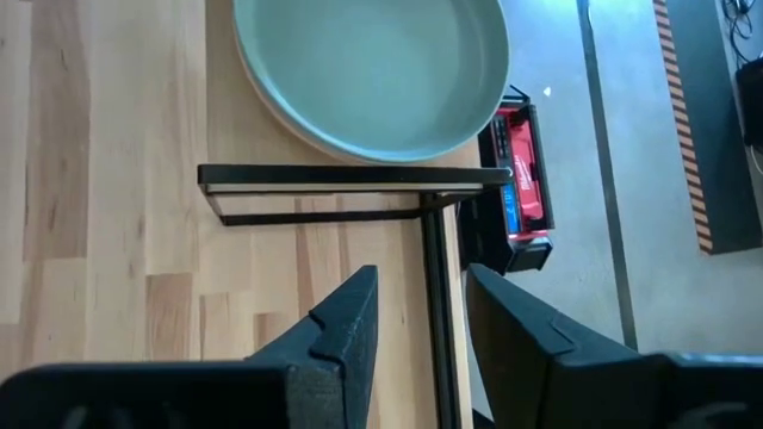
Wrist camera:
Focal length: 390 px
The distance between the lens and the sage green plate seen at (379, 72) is 26.4cm.
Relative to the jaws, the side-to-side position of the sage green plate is 1.7cm to the left.
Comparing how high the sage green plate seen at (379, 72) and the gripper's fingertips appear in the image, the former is higher.
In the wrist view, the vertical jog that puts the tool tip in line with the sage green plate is 5.5cm up.
